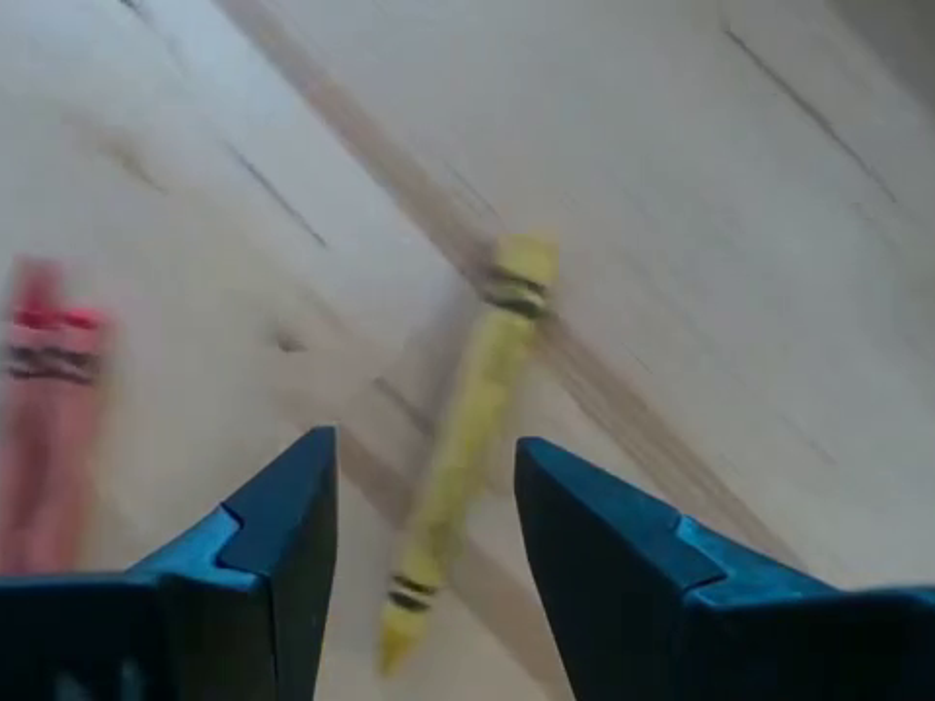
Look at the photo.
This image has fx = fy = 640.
If the yellow crayon at (460,452) and the red crayon at (34,423) traded places, would the red crayon at (34,423) then be on the right or left of the yellow crayon at (460,452) in the photo?
right
If the yellow crayon at (460,452) were slid straight toward the red crayon at (34,423), would it move right or left across the image?
left
